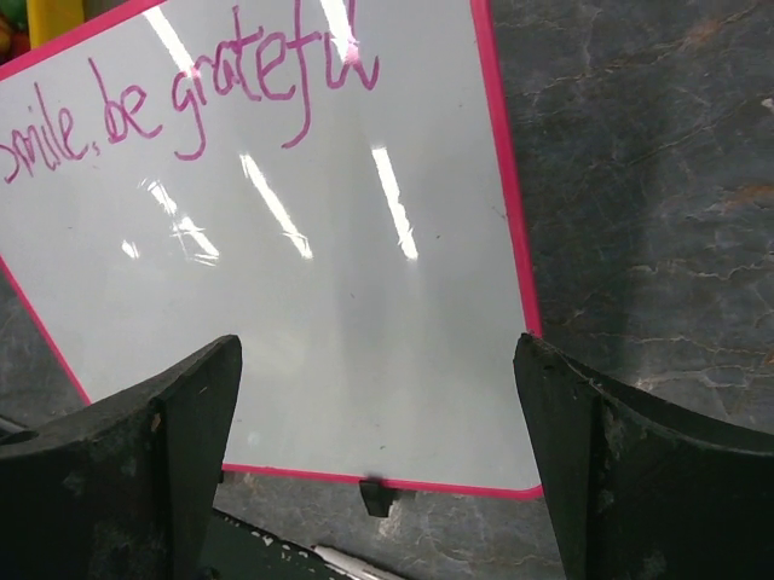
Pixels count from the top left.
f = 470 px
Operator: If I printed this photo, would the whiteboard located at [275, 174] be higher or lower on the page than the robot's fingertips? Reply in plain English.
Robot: The whiteboard located at [275, 174] is higher in the photo.
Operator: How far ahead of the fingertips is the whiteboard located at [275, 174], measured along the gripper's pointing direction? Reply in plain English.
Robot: About 0.094 m.
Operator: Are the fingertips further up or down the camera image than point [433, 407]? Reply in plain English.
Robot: In the camera image, the fingertips appear further up.
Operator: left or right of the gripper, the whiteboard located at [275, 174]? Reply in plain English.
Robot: Left!
